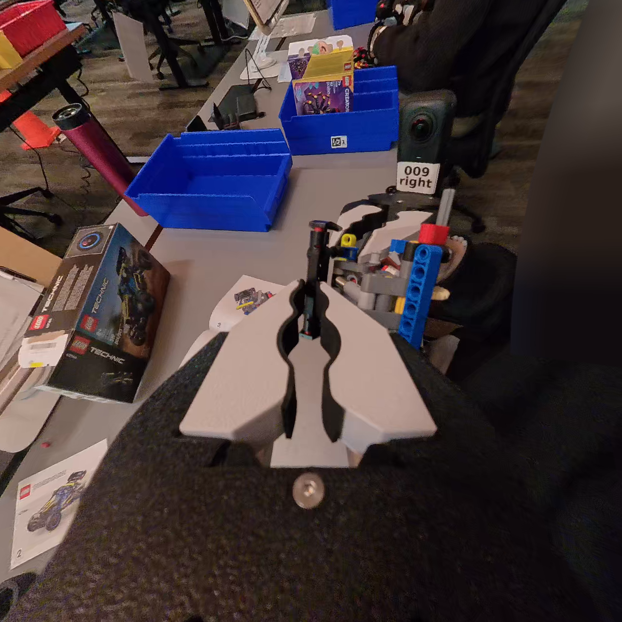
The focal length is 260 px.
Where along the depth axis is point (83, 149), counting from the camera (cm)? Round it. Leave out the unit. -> 50
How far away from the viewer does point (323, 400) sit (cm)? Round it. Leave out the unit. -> 8
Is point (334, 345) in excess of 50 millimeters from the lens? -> yes
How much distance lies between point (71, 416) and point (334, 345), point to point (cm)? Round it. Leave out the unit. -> 54
